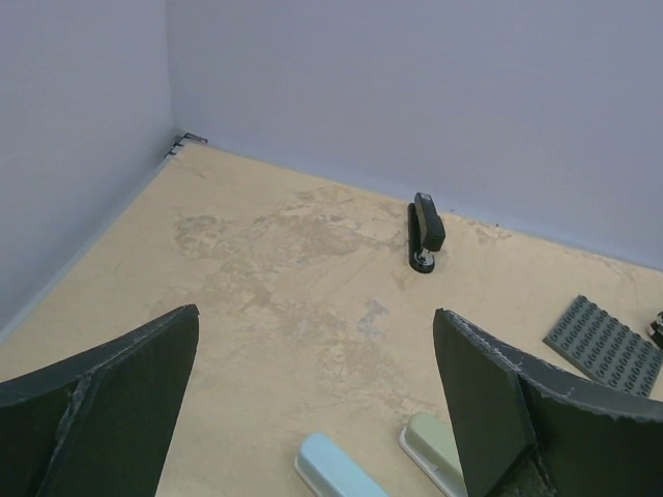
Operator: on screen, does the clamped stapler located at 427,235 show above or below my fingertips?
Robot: In the 2D image, the clamped stapler located at 427,235 is above the fingertips.
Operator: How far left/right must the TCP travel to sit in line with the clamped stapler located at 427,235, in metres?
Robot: Close to 0.129 metres right.
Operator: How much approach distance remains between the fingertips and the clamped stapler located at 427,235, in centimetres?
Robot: 29.5 centimetres from the fingertips.
